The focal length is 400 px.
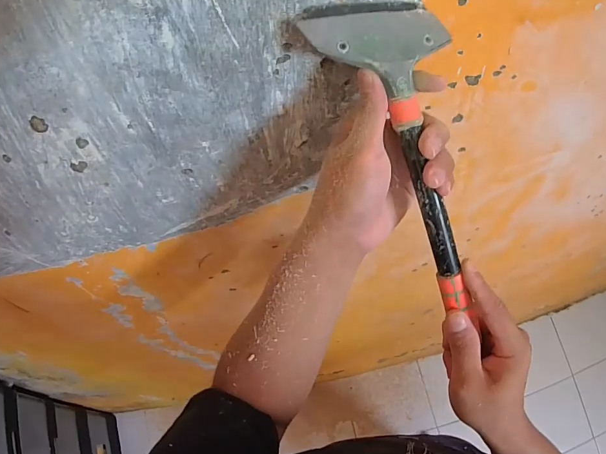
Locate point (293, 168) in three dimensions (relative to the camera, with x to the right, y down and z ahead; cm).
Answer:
(-0.9, -5.6, 38.1)

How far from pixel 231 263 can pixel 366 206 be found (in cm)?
31.1

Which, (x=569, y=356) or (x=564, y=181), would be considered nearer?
(x=564, y=181)

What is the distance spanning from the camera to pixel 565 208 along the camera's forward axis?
0.593m

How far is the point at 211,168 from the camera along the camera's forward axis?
0.361m

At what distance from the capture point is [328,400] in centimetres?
144.4

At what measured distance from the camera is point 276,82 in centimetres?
28.9

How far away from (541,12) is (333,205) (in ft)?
0.766

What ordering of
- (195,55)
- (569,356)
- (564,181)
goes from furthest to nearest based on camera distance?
(569,356)
(564,181)
(195,55)

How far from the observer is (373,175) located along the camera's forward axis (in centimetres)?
25.9

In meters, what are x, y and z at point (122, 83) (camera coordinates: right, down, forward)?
(-0.138, -0.103, 0.260)

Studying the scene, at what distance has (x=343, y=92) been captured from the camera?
30.8 centimetres

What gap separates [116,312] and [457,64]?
62.2cm

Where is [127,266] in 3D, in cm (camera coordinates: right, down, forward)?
(-23.6, 5.3, 49.3)

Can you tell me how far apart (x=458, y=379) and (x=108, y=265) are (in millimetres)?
436

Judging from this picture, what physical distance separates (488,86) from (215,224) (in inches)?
12.58

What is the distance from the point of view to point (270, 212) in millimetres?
443

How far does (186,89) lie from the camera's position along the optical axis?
0.279m

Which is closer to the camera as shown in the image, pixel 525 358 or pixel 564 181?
pixel 525 358

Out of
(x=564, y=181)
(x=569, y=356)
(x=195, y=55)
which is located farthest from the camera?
(x=569, y=356)

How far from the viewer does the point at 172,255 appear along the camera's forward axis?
490mm

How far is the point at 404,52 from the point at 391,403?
146.7cm

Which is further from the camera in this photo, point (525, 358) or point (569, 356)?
point (569, 356)
